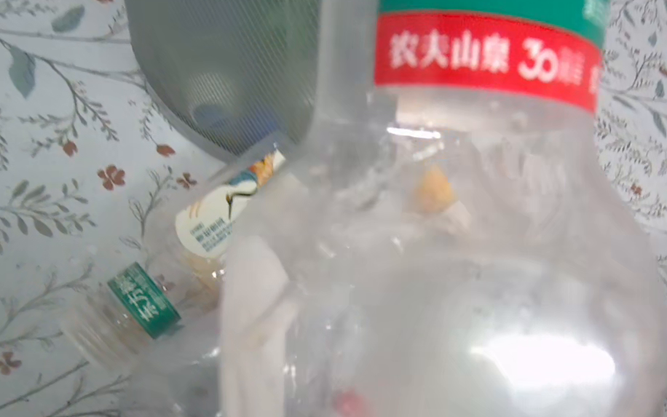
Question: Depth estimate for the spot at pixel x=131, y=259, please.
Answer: The spot at pixel x=131, y=259 sits about 33.5 centimeters away.

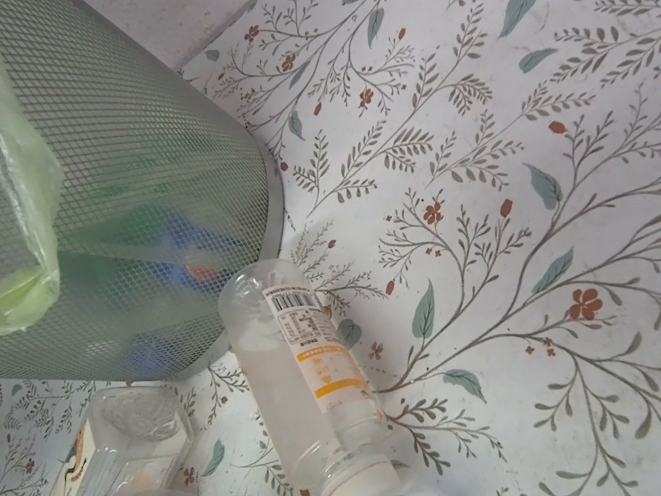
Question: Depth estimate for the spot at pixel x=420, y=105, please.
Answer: The spot at pixel x=420, y=105 sits about 31.7 centimeters away.

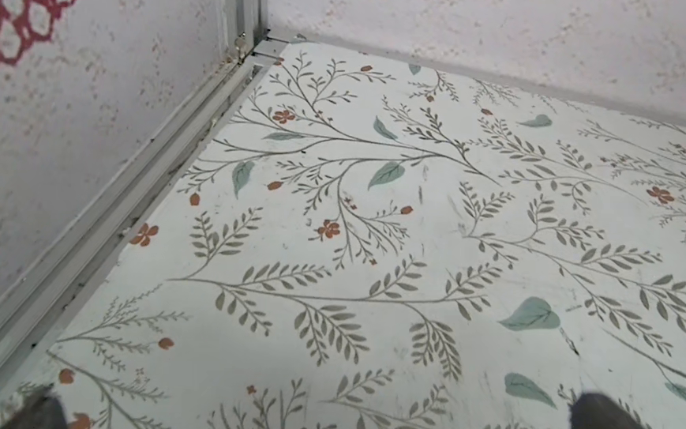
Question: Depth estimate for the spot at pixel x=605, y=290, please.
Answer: The spot at pixel x=605, y=290 sits about 30.4 centimeters away.

